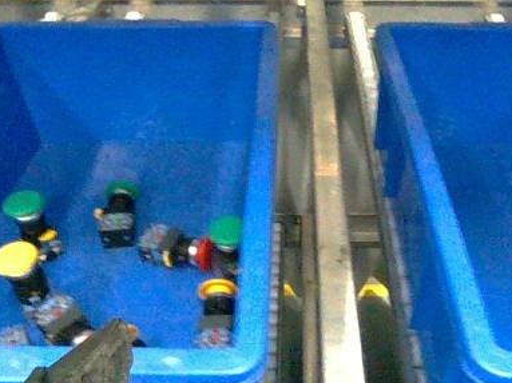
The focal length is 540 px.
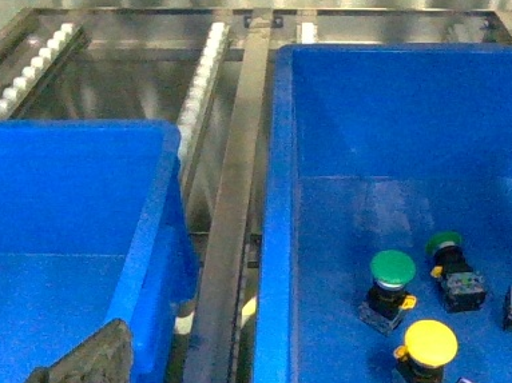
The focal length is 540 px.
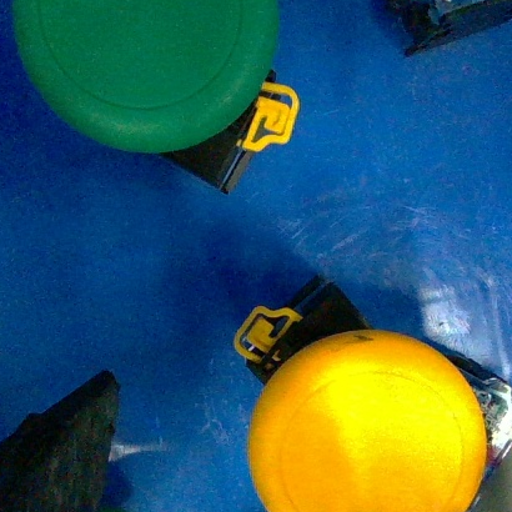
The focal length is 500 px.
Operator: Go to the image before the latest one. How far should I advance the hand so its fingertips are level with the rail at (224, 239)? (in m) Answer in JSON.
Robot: {"value_m": 0.364}
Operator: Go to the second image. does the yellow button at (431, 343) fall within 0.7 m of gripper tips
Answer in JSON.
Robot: {"value": true}
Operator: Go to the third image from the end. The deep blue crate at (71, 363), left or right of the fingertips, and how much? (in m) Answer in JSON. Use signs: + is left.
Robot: {"left_m": 0.044}
